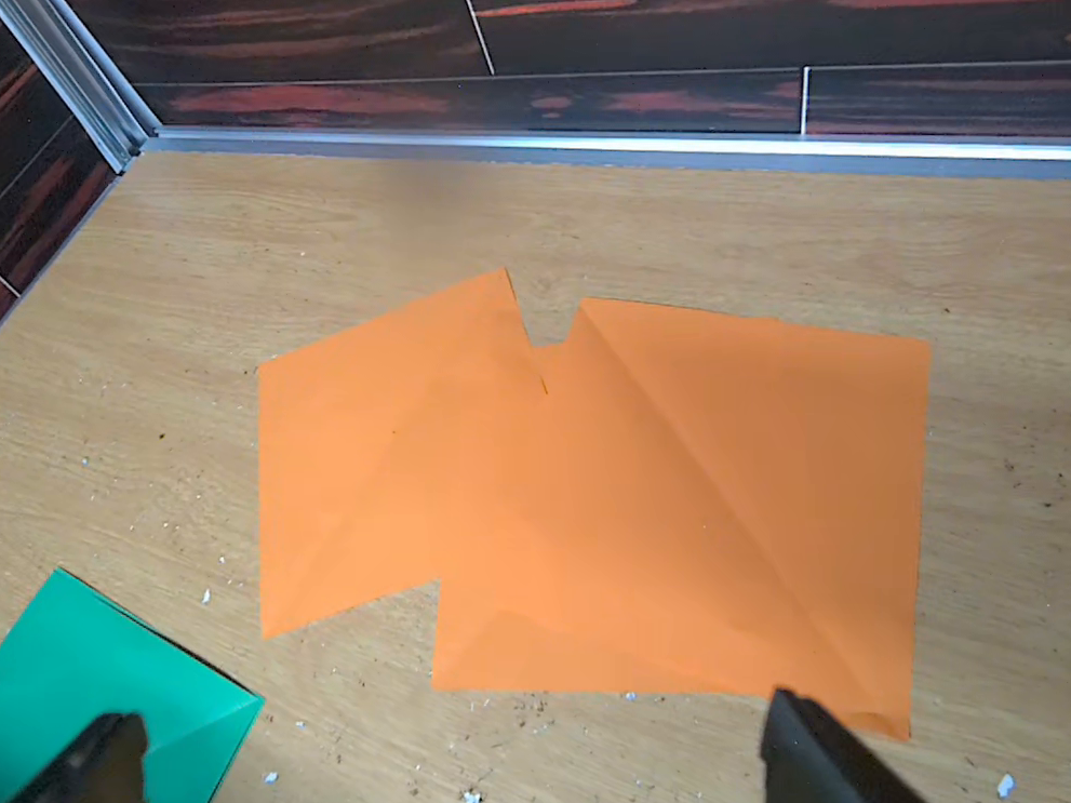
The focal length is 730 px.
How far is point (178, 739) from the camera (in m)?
0.383
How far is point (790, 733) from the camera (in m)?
0.088
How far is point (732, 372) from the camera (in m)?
0.405
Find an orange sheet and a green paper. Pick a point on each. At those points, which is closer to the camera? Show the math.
Orange sheet: pixel (652, 492), depth ≈ 37.9 cm
Green paper: pixel (82, 664), depth ≈ 42.9 cm
Comparison: 37.9 < 42.9
Answer: orange sheet
